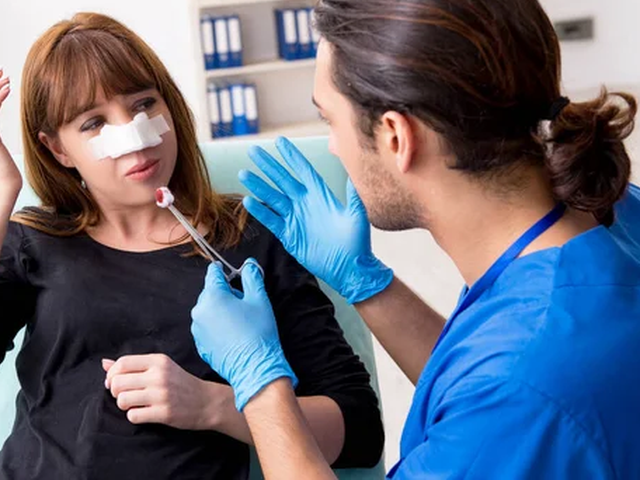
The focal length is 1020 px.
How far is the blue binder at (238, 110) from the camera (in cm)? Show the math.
Endpoints: (234, 84), (241, 135)
Physical span: about 24.6 cm
Span in pixels = sqrt((241 - 234)^2 + (135 - 84)^2) = 51 px
Distance = focal length * physical span / span in pixels = 1020 * 24.6 / 51 = 492.0 cm
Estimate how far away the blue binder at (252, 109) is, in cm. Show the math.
Endpoints: (249, 84), (253, 134)
Physical span: about 24.2 cm
Span in pixels = sqrt((253 - 249)^2 + (134 - 84)^2) = 50 px
Distance = focal length * physical span / span in pixels = 1020 * 24.2 / 50 = 493.7 cm
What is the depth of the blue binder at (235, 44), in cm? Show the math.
Endpoints: (234, 15), (237, 66)
Physical span: about 24.3 cm
Span in pixels = sqrt((237 - 234)^2 + (66 - 15)^2) = 51 px
Distance = focal length * physical span / span in pixels = 1020 * 24.3 / 51 = 486.0 cm
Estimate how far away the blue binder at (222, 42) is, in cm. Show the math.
Endpoints: (219, 17), (224, 68)
Physical span: about 23.9 cm
Span in pixels = sqrt((224 - 219)^2 + (68 - 17)^2) = 51 px
Distance = focal length * physical span / span in pixels = 1020 * 23.9 / 51 = 478.0 cm
